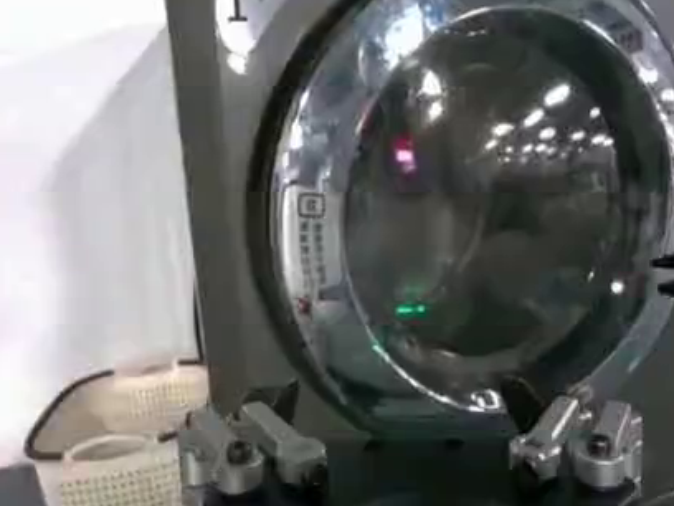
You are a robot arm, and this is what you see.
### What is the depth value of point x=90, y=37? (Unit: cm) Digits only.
116.7

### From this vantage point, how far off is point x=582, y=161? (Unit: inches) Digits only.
25.5

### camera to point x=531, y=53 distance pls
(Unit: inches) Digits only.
24.0

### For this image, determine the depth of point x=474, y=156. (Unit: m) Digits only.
0.625

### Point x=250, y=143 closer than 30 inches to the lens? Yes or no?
Yes.

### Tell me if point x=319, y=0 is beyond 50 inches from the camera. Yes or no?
No.

